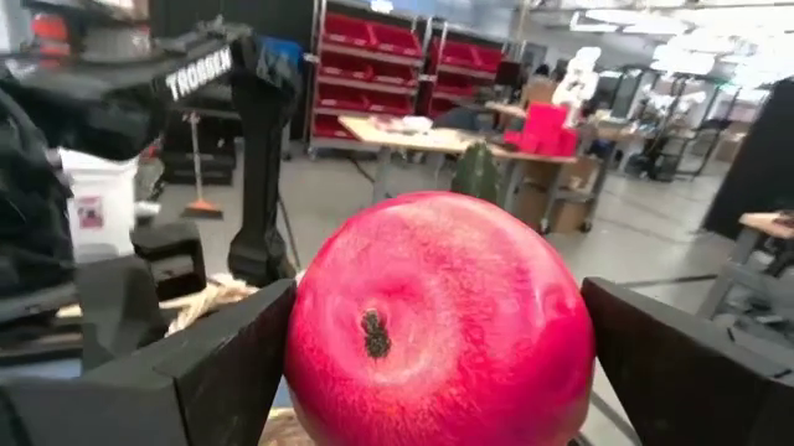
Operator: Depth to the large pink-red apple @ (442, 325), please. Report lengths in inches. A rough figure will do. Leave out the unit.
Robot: 3
